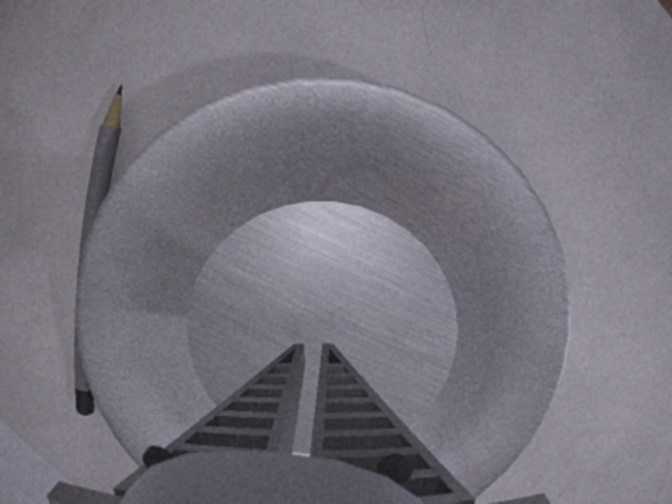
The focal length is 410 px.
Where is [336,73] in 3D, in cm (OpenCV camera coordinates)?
(0.0, -6.8, 14.5)

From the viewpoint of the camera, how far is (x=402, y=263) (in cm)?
15.2

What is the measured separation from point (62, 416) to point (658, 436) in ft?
1.108

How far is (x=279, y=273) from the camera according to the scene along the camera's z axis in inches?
5.96

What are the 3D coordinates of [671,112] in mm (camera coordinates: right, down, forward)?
(168, -70, 147)

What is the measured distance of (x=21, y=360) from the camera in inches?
6.32

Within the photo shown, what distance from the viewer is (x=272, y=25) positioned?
14.1cm

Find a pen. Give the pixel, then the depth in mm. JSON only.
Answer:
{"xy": [93, 202], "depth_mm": 141}

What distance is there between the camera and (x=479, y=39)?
143 millimetres

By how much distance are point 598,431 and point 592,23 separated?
0.206m

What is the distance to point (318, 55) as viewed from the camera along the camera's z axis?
0.143 metres

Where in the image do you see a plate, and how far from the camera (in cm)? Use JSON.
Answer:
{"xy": [326, 258], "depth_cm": 15.1}

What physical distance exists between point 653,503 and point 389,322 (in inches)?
9.88

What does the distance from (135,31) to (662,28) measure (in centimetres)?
25.5

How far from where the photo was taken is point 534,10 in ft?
0.460

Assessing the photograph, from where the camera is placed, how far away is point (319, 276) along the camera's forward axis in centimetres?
15.2
